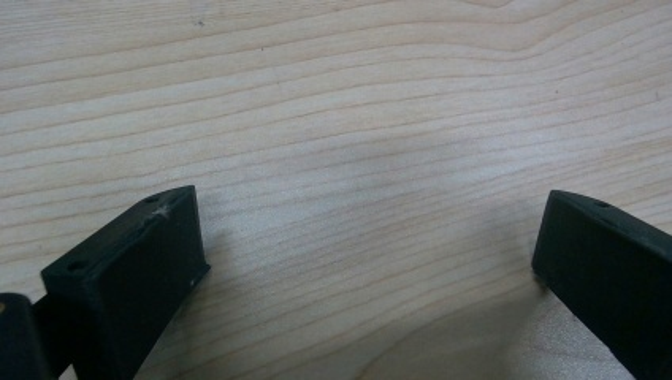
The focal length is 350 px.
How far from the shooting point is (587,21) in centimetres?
14.1

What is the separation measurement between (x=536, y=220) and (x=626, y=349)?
0.166ft

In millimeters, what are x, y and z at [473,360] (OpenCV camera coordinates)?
(39, 49, 99)

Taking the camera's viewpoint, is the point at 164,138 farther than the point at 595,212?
Yes

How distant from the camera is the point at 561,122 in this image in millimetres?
124

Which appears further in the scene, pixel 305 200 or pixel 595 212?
pixel 305 200

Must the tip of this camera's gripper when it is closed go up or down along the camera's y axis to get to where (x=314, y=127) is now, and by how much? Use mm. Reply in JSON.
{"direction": "up", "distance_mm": 30}

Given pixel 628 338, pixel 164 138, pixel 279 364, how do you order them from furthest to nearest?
pixel 164 138 → pixel 279 364 → pixel 628 338

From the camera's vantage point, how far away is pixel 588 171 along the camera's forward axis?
0.387ft

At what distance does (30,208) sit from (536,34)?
0.195 metres

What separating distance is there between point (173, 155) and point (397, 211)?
0.078 metres

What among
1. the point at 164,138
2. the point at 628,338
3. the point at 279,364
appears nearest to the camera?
the point at 628,338

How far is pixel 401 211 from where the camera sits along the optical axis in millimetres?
112

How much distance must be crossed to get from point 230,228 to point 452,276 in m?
0.071

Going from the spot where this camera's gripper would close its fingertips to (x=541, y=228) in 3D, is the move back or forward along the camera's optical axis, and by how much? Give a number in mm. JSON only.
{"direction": "back", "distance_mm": 26}

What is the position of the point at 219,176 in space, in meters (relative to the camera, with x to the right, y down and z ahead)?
(-0.039, -0.005, 0.115)

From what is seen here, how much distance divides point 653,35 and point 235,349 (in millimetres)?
196

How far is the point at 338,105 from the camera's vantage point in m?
0.126

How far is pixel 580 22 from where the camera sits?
0.141 metres

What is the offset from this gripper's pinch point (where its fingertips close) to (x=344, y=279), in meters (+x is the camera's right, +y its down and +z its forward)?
(-0.007, 0.020, -0.009)

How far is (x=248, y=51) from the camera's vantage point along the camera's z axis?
135 mm

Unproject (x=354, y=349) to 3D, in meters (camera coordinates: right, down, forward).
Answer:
(0.005, 0.046, 0.099)

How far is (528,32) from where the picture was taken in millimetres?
139

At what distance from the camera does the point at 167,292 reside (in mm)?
74

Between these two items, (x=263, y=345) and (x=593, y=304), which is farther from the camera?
(x=263, y=345)

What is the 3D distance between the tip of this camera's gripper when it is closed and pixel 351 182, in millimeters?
11

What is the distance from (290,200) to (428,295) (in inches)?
2.06
